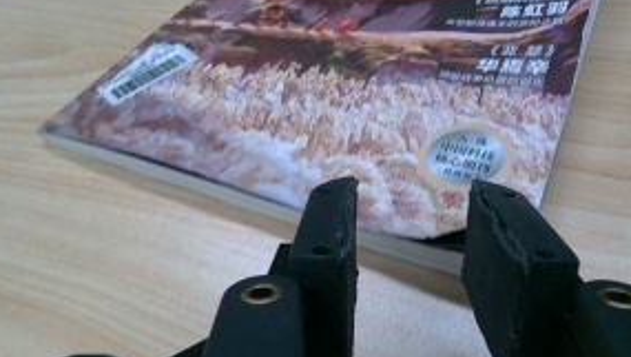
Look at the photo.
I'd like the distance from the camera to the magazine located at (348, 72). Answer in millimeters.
187mm
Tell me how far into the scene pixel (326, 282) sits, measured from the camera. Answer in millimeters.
75mm
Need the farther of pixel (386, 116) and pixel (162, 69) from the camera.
Pixel (162, 69)
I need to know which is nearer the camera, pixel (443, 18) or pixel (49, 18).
Pixel (443, 18)
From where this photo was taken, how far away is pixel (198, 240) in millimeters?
160mm
